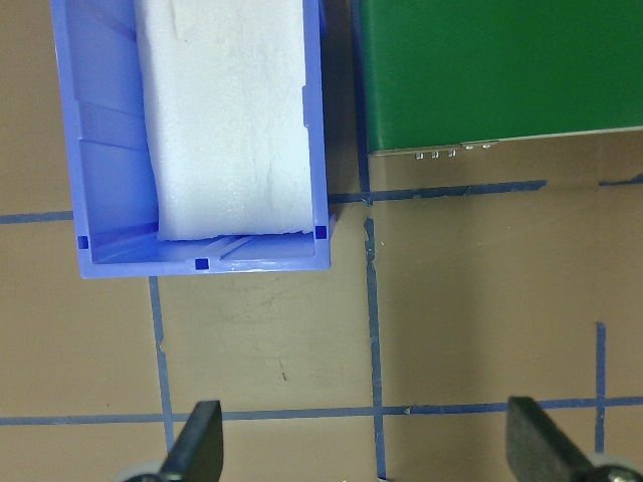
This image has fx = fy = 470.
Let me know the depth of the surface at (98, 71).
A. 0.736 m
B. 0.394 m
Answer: B. 0.394 m
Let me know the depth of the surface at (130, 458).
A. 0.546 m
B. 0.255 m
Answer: A. 0.546 m
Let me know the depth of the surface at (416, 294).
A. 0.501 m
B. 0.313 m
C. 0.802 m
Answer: A. 0.501 m
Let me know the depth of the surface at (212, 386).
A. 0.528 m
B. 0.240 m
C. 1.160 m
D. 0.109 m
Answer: A. 0.528 m
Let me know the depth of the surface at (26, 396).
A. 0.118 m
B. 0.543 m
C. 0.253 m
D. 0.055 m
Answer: B. 0.543 m
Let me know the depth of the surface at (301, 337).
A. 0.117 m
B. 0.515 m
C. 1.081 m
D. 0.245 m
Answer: B. 0.515 m
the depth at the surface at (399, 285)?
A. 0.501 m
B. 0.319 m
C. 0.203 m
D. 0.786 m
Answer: A. 0.501 m
